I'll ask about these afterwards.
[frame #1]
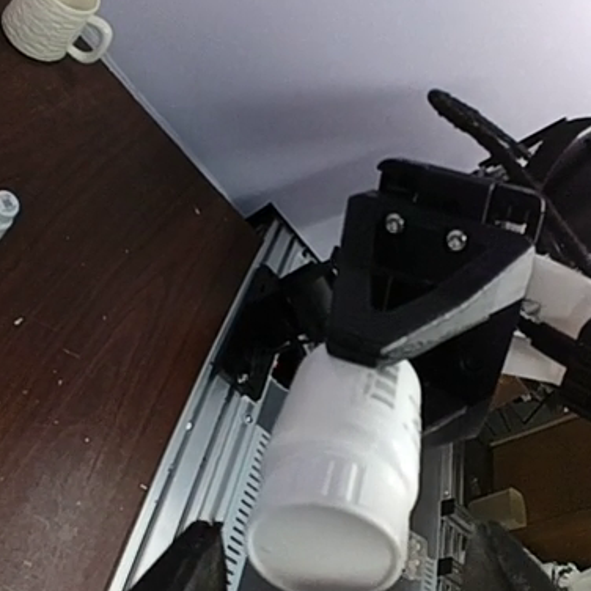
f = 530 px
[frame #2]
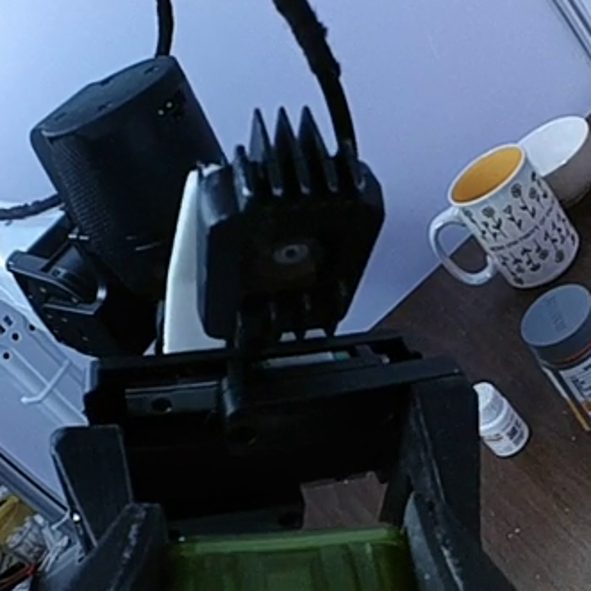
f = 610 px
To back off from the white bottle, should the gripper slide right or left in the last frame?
Left
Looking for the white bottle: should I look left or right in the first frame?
Left
